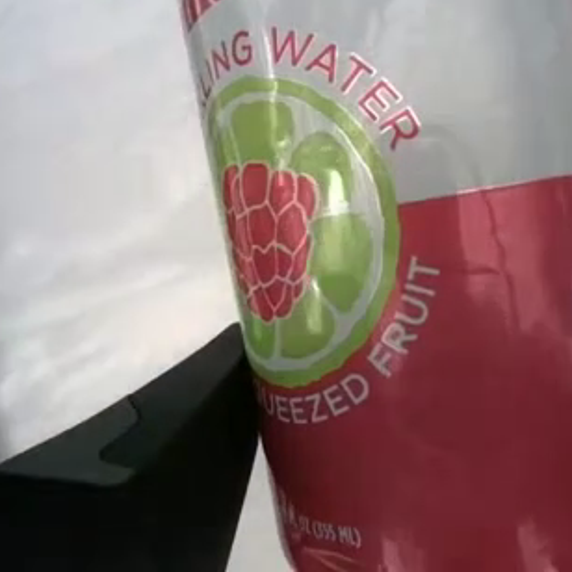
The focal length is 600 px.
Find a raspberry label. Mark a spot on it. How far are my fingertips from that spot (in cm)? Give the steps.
Where the fingertips would meet: pixel (426, 349), depth ≈ 11.0 cm
Raspberry label: pixel (305, 184), depth ≈ 7.5 cm
Ahead = object depth − fingertip depth = 7.5 − 11.0 = -3.5 cm
Right of the fingertips ≈ -1.8 cm
Down from the fingertips ≈ -2.6 cm
Straight-line distance = √(ahead² + right² + down²) = √((-3.5)² + (-1.8)² + (-2.6)²) = 4.7 cm
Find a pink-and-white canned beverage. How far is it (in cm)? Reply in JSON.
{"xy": [413, 179], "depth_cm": 7.1}
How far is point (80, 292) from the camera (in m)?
0.258
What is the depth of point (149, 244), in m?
0.264
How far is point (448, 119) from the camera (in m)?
0.071
